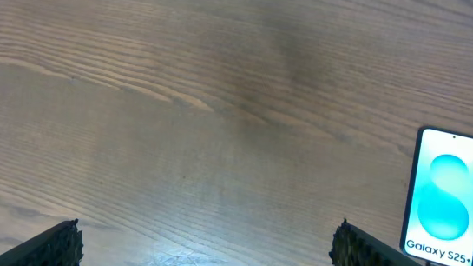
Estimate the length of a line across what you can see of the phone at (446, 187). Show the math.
True span: about 15.6 cm
Endpoints: (435, 262), (455, 133)
Span in the image = sqrt((455 - 435)^2 + (262 - 133)^2) = 131 px
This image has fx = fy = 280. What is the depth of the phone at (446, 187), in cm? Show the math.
Distance = focal length * true span / span in the image = 280 * 15.6 / 131 = 33.3 cm
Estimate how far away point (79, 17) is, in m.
0.43
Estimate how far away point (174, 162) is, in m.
0.38
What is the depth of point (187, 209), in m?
0.36
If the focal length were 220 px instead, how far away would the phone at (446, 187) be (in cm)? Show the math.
Distance = focal length * true span / span in the image = 220 * 15.6 / 131 = 26.2 cm
